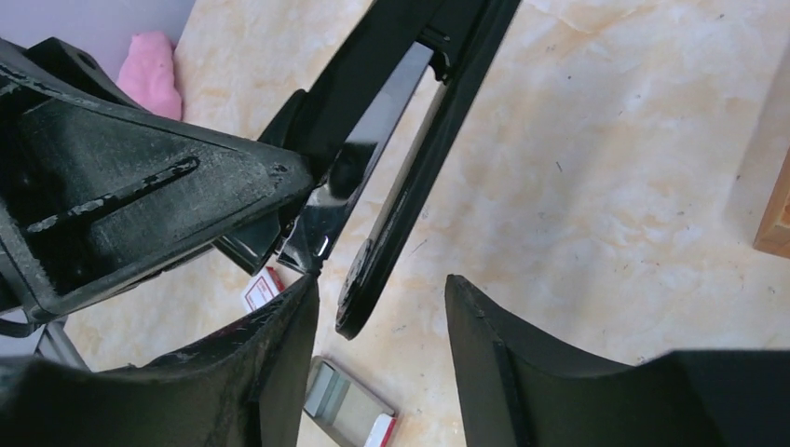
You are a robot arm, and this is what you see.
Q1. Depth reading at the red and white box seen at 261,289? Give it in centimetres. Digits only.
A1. 33.9

